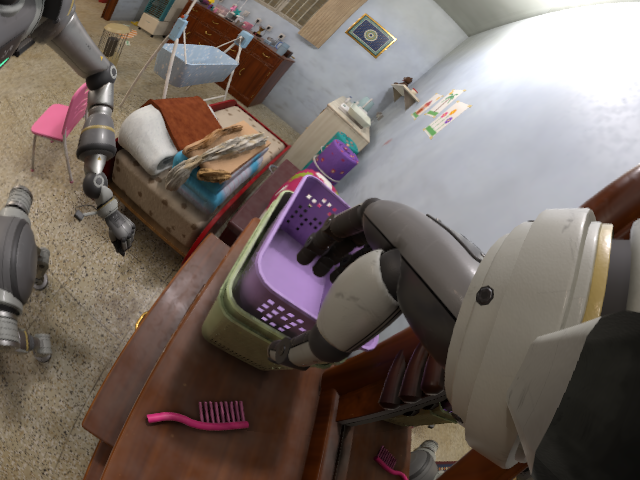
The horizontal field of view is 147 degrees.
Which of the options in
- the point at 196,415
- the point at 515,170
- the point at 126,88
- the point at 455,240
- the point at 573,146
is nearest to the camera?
the point at 455,240

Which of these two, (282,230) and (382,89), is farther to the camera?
(382,89)

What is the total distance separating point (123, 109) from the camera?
1.384 metres

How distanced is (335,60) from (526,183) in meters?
3.194

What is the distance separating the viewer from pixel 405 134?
1472 mm

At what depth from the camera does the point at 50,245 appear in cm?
68.4

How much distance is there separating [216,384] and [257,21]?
3905 mm

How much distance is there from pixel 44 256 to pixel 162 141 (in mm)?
694

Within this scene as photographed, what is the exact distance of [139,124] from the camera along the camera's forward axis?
2.420 feet

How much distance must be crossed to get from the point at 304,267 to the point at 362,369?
0.234 meters

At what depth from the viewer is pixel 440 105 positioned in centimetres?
128.3

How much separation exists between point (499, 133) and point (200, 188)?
3.694ft

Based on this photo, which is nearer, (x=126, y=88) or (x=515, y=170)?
(x=515, y=170)

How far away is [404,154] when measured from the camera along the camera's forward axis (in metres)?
1.248

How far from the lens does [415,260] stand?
2.66 inches

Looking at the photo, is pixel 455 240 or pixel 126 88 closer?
pixel 455 240

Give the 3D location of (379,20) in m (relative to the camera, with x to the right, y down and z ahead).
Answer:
(0.763, -2.814, 2.250)

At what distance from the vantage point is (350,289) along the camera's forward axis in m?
0.079

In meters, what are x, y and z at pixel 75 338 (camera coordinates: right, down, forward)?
(-1.022, 0.412, 0.619)

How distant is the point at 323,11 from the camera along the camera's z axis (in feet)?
7.321

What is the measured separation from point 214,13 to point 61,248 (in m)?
3.188

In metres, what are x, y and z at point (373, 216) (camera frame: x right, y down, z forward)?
(0.022, -0.010, 0.100)

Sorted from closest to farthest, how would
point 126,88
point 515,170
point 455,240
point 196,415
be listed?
point 455,240 → point 196,415 → point 515,170 → point 126,88
